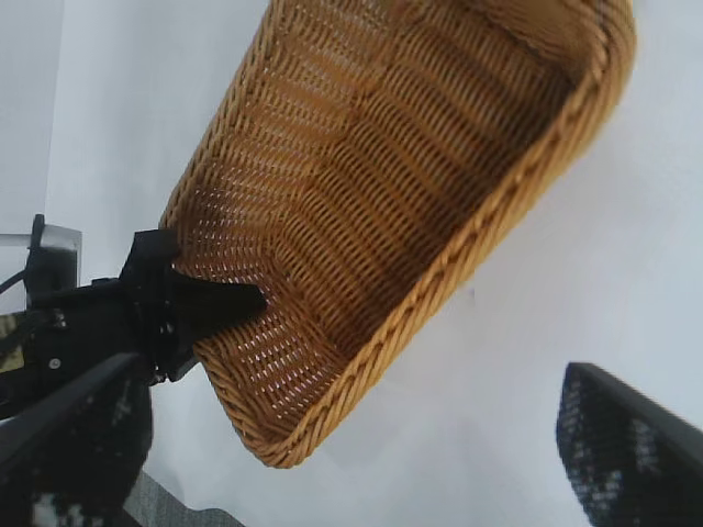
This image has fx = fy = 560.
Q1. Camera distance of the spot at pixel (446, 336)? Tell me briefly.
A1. 326 mm.

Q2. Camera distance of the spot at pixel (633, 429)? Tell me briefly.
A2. 94 mm.

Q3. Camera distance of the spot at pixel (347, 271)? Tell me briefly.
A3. 362 mm.

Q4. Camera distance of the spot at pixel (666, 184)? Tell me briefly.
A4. 260 mm.

